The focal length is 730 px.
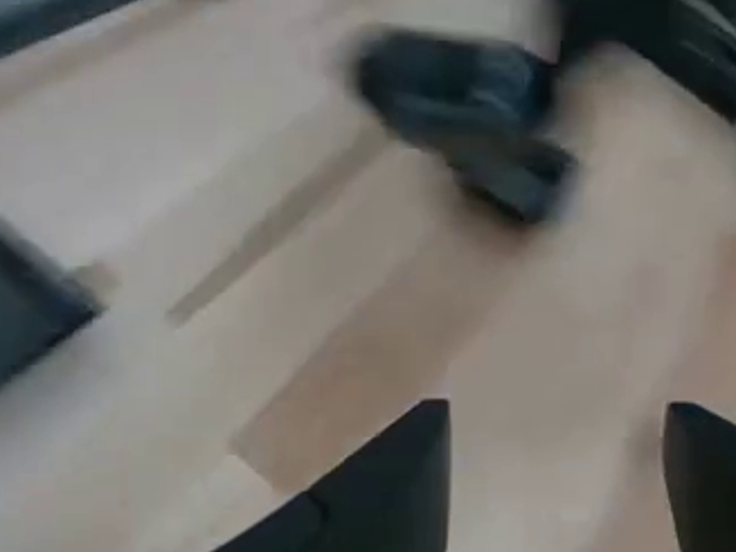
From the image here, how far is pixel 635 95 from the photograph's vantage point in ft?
1.561

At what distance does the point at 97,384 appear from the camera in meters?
0.273

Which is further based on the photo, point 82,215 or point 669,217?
point 669,217

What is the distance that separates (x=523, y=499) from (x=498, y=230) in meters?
0.140

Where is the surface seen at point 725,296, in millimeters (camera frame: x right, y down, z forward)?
(203, 11, 387)

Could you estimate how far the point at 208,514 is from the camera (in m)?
0.255

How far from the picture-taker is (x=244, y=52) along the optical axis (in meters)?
0.392

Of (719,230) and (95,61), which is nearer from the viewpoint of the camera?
(95,61)

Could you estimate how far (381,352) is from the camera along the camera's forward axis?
1.014 feet

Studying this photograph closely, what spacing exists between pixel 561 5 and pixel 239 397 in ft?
0.627

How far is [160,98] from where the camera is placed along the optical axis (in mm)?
358

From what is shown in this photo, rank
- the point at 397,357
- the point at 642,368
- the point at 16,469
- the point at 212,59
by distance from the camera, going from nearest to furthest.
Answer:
1. the point at 16,469
2. the point at 397,357
3. the point at 642,368
4. the point at 212,59

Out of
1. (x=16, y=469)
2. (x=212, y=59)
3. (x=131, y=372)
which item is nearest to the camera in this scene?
(x=16, y=469)

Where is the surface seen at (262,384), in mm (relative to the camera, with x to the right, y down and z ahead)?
(-39, 41, 287)

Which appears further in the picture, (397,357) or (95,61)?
(95,61)

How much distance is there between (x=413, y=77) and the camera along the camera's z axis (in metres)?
0.251

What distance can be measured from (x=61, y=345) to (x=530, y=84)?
191mm

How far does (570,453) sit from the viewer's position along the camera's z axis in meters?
0.303

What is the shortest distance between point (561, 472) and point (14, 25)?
1.026 ft

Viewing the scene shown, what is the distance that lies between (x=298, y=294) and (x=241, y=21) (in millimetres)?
171

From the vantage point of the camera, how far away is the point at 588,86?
46.4 centimetres

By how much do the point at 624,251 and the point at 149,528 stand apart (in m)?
0.269

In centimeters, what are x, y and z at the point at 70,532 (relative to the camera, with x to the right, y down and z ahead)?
(-9.1, 8.1, 24.3)
